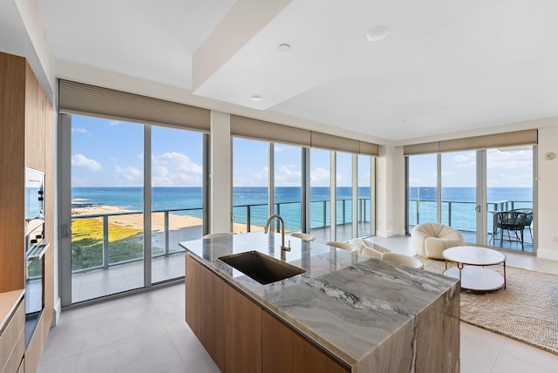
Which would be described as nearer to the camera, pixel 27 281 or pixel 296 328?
pixel 296 328

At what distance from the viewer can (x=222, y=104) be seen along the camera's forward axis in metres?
3.65

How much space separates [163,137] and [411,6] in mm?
3262

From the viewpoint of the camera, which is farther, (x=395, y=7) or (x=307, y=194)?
(x=307, y=194)

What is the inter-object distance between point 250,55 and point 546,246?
6.31m

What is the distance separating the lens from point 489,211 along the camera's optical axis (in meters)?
5.55

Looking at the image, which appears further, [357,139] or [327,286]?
[357,139]

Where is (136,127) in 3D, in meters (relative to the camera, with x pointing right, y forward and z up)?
(-1.89, 3.32, 0.78)

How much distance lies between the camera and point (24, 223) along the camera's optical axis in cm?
154

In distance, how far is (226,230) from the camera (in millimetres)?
3781

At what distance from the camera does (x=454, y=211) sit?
6.14 metres

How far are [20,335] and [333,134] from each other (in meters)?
5.13

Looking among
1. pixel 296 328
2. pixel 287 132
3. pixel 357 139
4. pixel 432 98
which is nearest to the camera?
pixel 296 328

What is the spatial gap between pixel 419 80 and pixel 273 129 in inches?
88.8

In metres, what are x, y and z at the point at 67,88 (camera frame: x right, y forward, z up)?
(-2.25, 2.66, 1.04)

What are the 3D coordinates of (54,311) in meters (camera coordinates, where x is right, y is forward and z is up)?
(-2.22, 2.47, -1.24)

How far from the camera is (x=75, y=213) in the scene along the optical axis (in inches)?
120

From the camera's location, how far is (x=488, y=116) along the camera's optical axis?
176 inches

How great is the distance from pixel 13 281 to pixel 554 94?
5951 millimetres

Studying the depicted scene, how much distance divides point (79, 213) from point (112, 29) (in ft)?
7.61

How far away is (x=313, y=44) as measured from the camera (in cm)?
177

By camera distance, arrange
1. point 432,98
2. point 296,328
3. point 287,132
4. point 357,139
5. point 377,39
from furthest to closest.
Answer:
point 357,139, point 287,132, point 432,98, point 377,39, point 296,328

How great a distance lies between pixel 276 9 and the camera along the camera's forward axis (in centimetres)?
147
